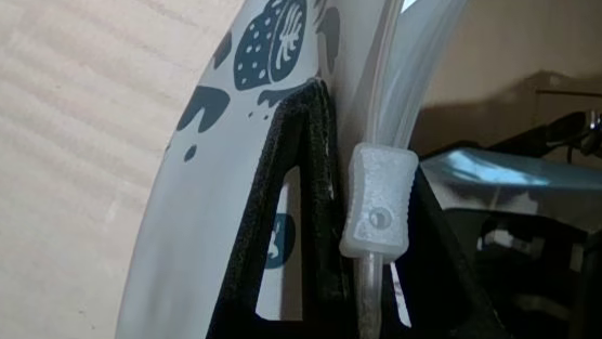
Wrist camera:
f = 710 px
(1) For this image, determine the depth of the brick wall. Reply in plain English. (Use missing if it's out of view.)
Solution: missing
(2) Assess if point (293, 66) is at a larger distance from the camera than point (500, 112). Answer yes or no.
Solution: No.
(3) I want to know how far point (486, 62) is from the camera. Reply in plain English.
Solution: In this image, the depth of point (486, 62) is roughly 46.2 inches.
(4) Find a white zip slider. Give the pixel, then the depth in inches. (Use missing if it's out of view.)
Solution: (377, 203), 3.8 inches
